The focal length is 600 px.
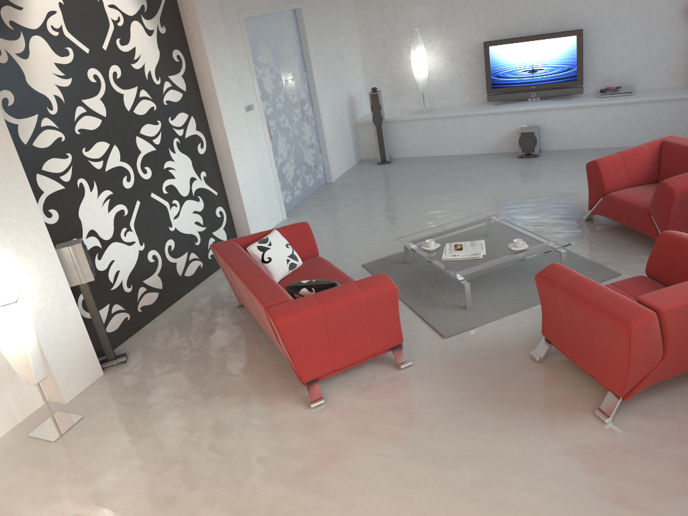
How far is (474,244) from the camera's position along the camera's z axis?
5.28 m

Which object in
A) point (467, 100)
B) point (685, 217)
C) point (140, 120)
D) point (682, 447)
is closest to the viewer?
point (682, 447)

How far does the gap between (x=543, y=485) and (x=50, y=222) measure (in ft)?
13.1

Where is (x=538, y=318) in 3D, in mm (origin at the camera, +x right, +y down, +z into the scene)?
(1511, 467, 4628)

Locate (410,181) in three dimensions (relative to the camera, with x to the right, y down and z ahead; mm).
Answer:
(932, -1074, 8388)

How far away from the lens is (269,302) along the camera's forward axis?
3.99 m

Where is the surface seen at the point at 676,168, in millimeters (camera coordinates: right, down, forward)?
(3122, -843, 5598)

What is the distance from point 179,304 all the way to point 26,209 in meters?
1.96

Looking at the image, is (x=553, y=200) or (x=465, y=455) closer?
(x=465, y=455)

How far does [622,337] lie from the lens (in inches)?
127

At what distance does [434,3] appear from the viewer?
9006 mm

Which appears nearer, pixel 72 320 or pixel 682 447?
pixel 682 447

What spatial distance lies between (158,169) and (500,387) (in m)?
3.75

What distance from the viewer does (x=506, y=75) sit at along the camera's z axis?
347 inches

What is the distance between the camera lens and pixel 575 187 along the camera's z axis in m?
7.09

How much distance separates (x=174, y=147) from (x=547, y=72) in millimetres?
5536

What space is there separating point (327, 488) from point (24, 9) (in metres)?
4.04

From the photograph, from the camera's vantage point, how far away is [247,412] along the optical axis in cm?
414

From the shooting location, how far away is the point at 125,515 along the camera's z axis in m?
3.44

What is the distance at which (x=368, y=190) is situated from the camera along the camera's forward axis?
27.4ft

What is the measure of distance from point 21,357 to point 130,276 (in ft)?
4.96

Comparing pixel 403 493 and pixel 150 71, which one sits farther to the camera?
pixel 150 71

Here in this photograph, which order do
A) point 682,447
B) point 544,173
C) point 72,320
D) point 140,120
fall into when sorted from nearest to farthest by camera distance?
point 682,447 → point 72,320 → point 140,120 → point 544,173
